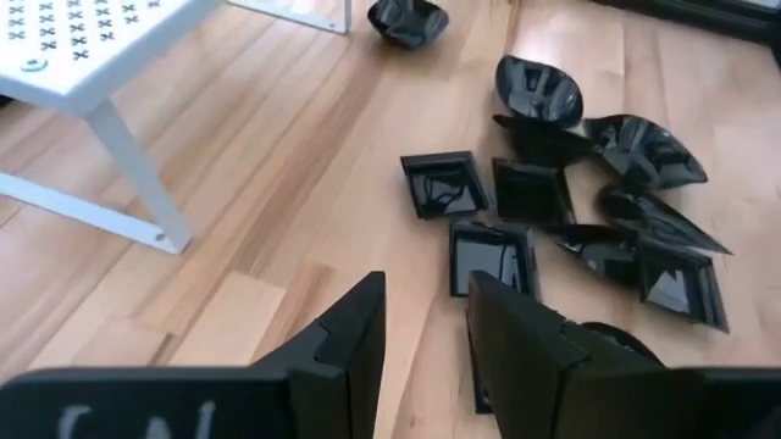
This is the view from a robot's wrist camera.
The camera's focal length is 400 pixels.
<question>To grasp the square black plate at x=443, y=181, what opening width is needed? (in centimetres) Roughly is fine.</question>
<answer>6 cm</answer>
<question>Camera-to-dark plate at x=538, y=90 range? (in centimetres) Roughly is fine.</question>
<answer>40 cm</answer>
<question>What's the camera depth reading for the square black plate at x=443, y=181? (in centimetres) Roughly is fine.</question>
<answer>32 cm</answer>
